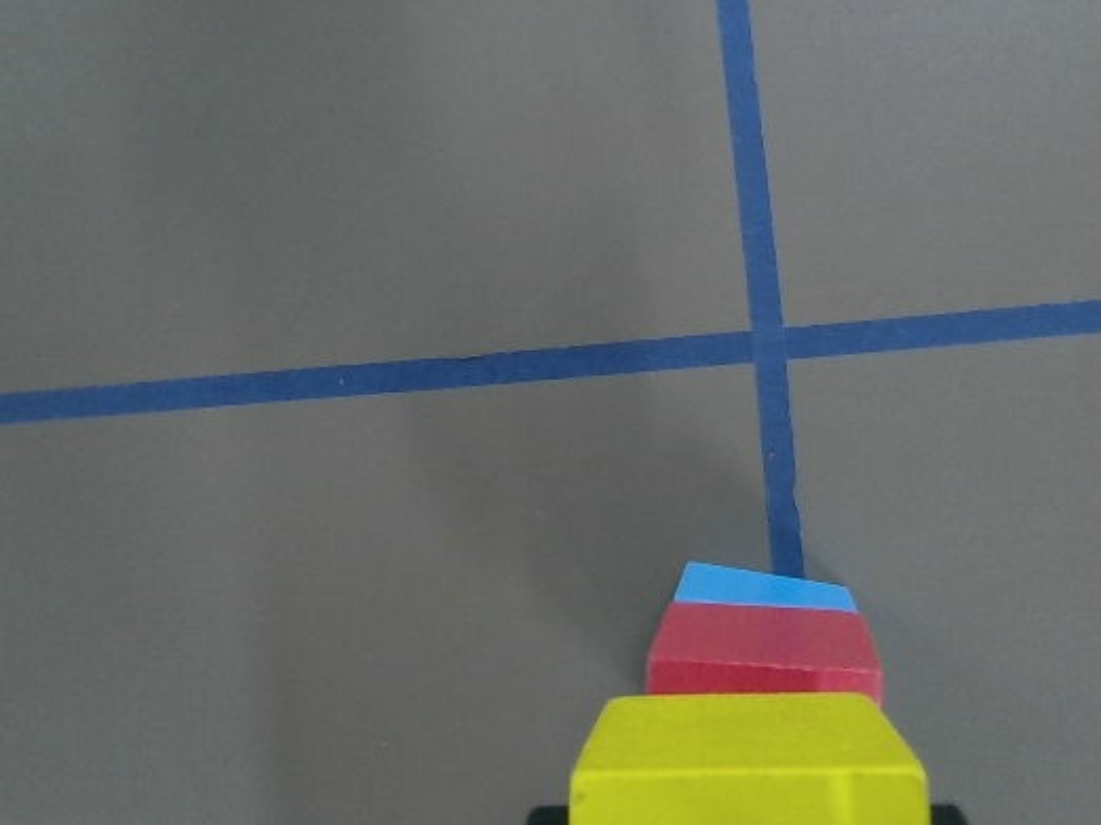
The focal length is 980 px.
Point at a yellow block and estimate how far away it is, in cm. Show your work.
Pixel: (678, 758)
Edges: (578, 759), (918, 759)
Size in the image = 918 − 578 = 340 px
Physical size ≈ 5.2 cm
Depth = focal length × physical size / size in the image = 980 × 5.2 / 340 = 15.0 cm
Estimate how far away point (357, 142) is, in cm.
31.5
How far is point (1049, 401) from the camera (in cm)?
29.6
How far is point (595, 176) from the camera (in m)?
0.309
